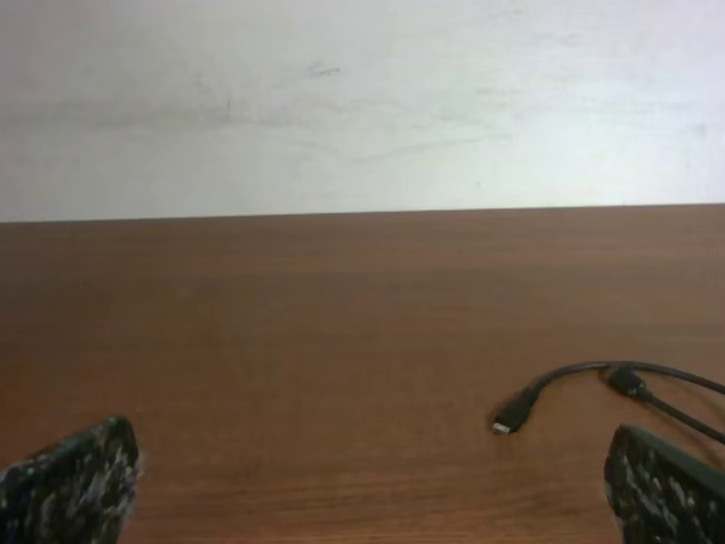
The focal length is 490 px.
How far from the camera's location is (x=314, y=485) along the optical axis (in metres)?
0.285

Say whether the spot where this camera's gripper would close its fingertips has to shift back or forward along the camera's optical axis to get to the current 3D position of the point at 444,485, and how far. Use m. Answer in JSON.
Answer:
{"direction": "forward", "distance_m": 0.185}

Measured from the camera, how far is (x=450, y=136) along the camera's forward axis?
0.580 meters

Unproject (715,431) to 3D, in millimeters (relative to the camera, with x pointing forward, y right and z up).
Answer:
(300, 224, -101)

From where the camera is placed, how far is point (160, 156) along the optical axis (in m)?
0.595

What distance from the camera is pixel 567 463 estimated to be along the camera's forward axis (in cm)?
28.9

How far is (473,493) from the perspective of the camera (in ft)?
0.901

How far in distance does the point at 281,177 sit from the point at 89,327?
0.276 meters

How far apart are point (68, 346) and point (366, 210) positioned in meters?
0.357

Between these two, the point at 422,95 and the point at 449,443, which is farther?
the point at 422,95

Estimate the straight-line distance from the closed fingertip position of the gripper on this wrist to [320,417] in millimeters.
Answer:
245

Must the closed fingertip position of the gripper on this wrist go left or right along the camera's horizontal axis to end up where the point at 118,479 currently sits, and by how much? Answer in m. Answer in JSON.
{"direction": "left", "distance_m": 0.047}

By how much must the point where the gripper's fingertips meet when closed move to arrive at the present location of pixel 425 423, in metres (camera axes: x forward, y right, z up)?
(0.226, 0.039, -0.066)

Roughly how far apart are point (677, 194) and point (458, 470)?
0.525 m

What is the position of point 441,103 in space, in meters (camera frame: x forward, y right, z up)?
(0.561, 0.092, 0.194)

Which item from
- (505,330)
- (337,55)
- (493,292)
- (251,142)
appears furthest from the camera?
(251,142)

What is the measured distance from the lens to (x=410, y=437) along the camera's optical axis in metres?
0.312

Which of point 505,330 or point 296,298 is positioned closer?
point 505,330

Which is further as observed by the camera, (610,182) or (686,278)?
(610,182)

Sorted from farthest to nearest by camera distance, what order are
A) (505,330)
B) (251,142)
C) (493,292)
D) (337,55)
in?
(251,142), (337,55), (493,292), (505,330)

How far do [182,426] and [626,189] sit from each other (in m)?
0.576

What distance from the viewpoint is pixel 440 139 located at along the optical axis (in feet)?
1.906

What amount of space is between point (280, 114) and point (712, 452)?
51.0 cm

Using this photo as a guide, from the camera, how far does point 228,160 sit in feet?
1.956

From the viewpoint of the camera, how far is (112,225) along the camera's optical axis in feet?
2.029

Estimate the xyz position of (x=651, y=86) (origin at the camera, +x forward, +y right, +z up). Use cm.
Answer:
(54.8, 33.4, 21.3)
